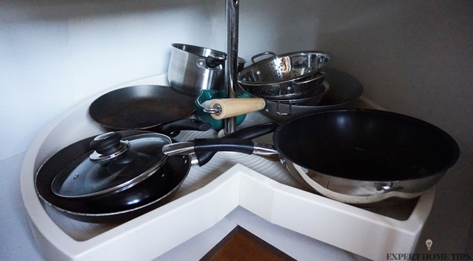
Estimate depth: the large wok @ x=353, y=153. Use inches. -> 30.3 inches
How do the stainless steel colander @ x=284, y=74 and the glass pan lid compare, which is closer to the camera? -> the glass pan lid
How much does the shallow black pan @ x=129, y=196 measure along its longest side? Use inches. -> 15.3 inches
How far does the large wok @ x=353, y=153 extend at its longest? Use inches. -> 21.0 inches
